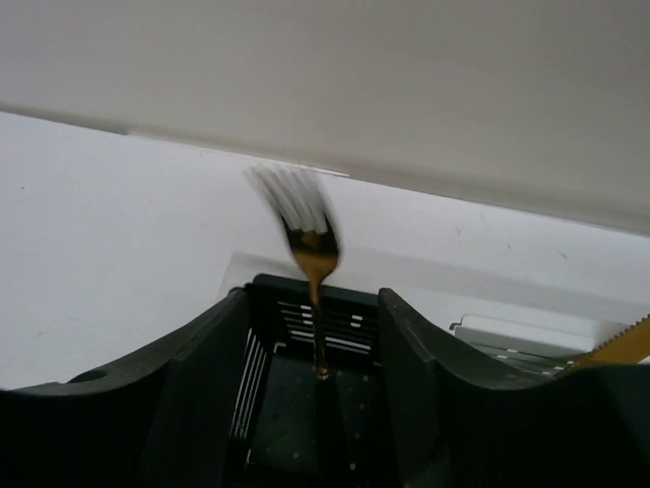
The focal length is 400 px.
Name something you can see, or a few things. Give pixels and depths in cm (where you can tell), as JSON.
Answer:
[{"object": "gold fork", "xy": [310, 259]}, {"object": "black slotted box", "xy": [350, 323], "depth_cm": 19.7}]

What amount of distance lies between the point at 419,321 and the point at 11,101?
47.6 cm

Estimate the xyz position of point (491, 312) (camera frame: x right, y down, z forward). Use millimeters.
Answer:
(127, 51, 309)

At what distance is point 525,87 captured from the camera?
0.877 feet

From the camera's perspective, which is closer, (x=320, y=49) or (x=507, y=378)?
(x=507, y=378)

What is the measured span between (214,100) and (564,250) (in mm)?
321

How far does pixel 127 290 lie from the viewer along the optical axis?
317 mm

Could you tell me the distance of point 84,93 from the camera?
36.3 cm

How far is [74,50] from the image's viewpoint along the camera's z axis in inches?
12.66

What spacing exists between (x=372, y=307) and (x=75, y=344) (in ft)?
0.80

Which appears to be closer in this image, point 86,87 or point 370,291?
point 370,291

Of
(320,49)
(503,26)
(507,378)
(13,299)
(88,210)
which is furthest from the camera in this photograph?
(88,210)

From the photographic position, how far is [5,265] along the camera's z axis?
0.33 m

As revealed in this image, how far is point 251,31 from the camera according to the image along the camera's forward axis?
27.3cm

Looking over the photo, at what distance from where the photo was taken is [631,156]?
29.6 centimetres

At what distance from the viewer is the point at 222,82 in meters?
0.32

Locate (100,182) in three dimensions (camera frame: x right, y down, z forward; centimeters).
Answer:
(-21.0, -6.0, 36.9)

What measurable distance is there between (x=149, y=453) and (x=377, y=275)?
266 mm
